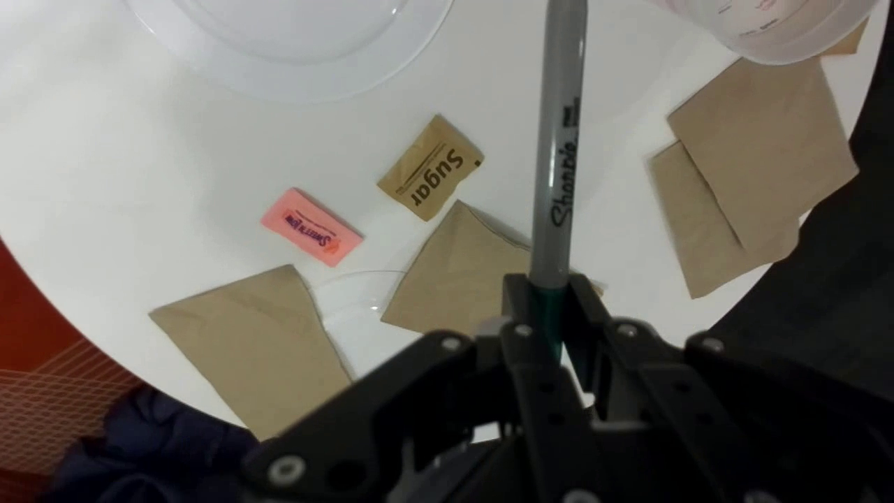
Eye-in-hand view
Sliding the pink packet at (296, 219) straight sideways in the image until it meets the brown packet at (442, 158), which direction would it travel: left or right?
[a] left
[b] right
b

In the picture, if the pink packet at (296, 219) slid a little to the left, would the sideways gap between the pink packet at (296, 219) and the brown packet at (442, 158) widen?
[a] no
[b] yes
b

